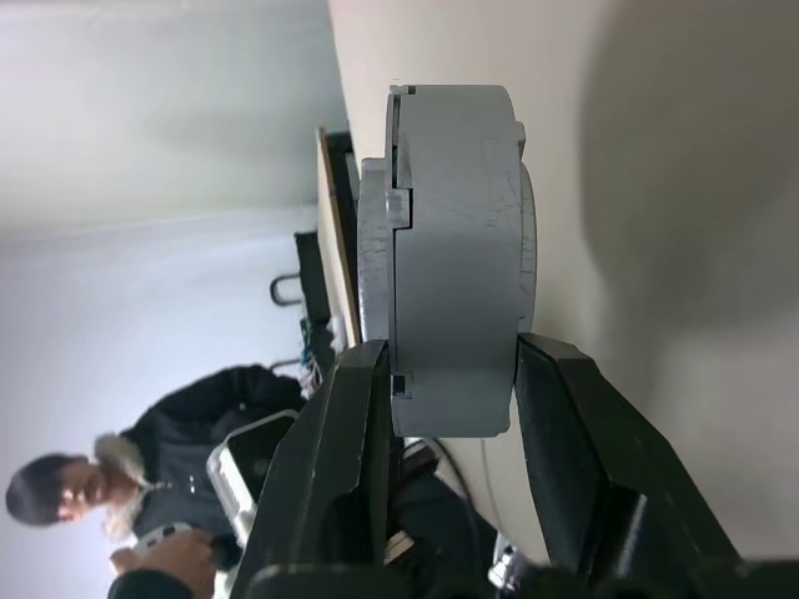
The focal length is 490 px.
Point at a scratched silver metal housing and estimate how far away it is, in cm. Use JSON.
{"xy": [445, 206], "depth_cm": 9.2}
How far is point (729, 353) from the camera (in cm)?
12.5
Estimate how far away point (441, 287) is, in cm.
9.3
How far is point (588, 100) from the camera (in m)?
0.157
